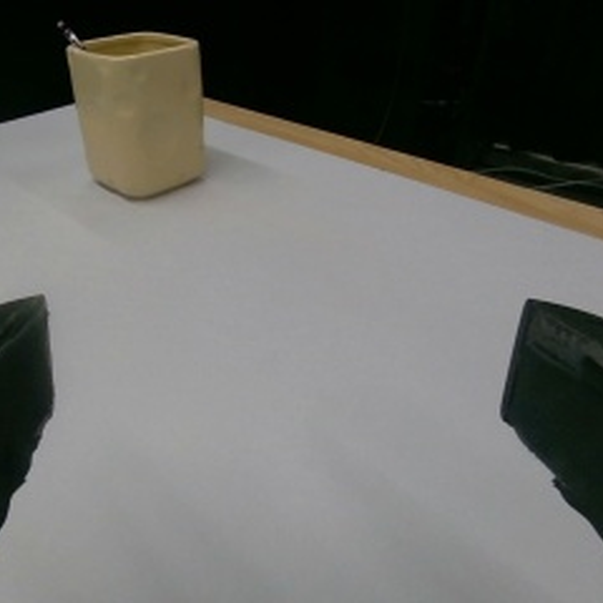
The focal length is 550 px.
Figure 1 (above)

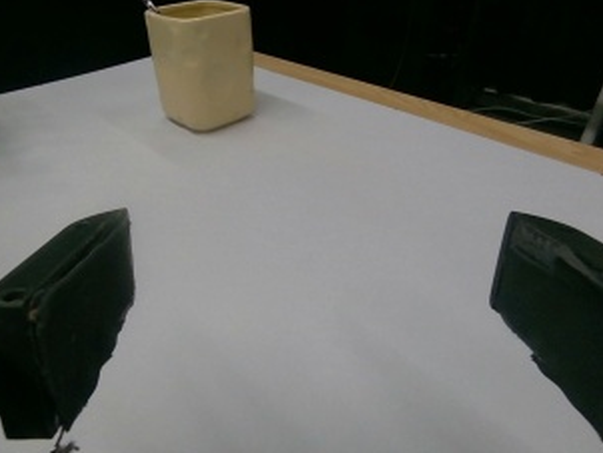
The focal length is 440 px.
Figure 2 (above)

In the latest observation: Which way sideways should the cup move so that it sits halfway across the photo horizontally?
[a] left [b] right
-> [b] right
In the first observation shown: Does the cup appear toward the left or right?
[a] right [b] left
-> [b] left
